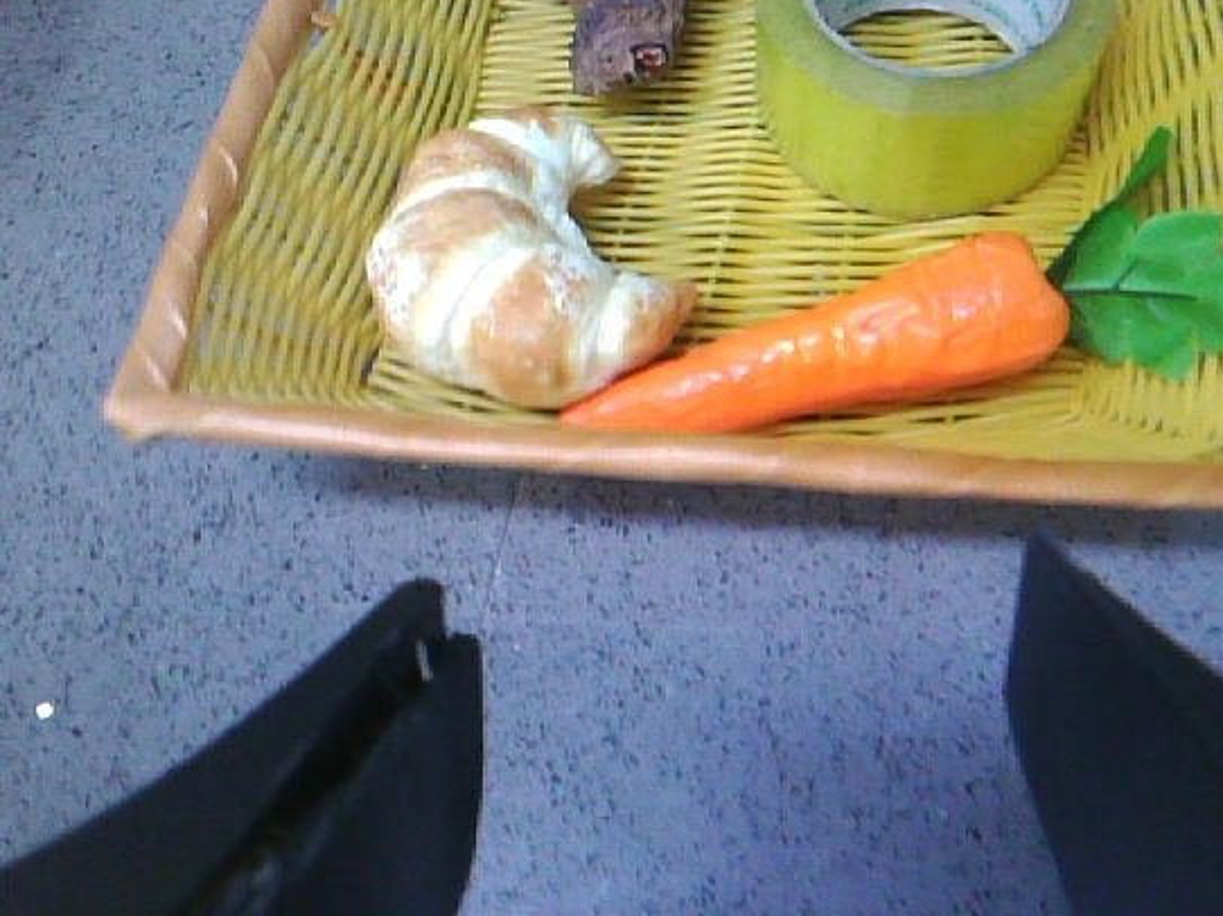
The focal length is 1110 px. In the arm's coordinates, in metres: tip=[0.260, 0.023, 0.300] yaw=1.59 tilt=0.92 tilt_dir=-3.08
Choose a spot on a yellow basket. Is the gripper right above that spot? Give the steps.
Yellow basket: at (678, 456)
Spot straight below the gripper: (784, 882)
Offset right in the picture ≈ -0.019 m
Offset up in the picture ≈ 0.080 m
Picture right, in the arm's axes = (cos(yaw), sin(yaw)) = (cos(1.59), sin(1.59)) = (-0.019, 1.000)
Picture up, in the arm's axes = (-sin(yaw), cos(yaw)) = (-1.000, -0.019)
Move = offset right * picture right + offset up * picture up = -0.019 * (-0.019, 1.000) + 0.080 * (-1.000, -0.019) = (-0.080, -0.021) m
Goal = tip + move = (0.260, 0.023) + (-0.080, -0.021) = (0.180, 0.002) m
Distance to move = sqrt((-0.080)^2 + (-0.021)^2) = 0.083 m
Lined up (within 0.02 m)? 0.083 >= 0.02, so no
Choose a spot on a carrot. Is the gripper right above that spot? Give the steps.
Carrot: at (847, 348)
Spot straight below the gripper: (784, 882)
Offset right in the picture ≈ 0.023 m
Offset up in the picture ≈ 0.125 m
Picture right, in the arm's axes = (cos(yaw), sin(yaw)) = (cos(1.59), sin(1.59)) = (-0.019, 1.000)
Picture up, in the arm's axes = (-sin(yaw), cos(yaw)) = (-1.000, -0.019)
Move = offset right * picture right + offset up * picture up = 0.023 * (-0.019, 1.000) + 0.125 * (-1.000, -0.019) = (-0.125, 0.021) m
Goal = tip + move = (0.260, 0.023) + (-0.125, 0.021) = (0.135, 0.044) m
Distance to move = sqrt((-0.125)^2 + 0.021^2) = 0.127 m
Lined up (within 0.02 m)? 0.127 >= 0.02, so no
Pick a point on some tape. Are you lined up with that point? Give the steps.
Tape: at (935, 37)
Spot straight below the gripper: (784, 882)
Offset right in the picture ≈ 0.065 m
Offset up in the picture ≈ 0.271 m
Picture right, in the arm's axes = (cos(yaw), sin(yaw)) = (cos(1.59), sin(1.59)) = (-0.019, 1.000)
Picture up, in the arm's axes = (-sin(yaw), cos(yaw)) = (-1.000, -0.019)
Move = offset right * picture right + offset up * picture up = 0.065 * (-0.019, 1.000) + 0.271 * (-1.000, -0.019) = (-0.272, 0.060) m
Goal = tip + move = (0.260, 0.023) + (-0.272, 0.060) = (-0.012, 0.083) m
Distance to move = sqrt((-0.272)^2 + 0.060^2) = 0.279 m
Lined up (within 0.02 m)? 0.279 >= 0.02, so no
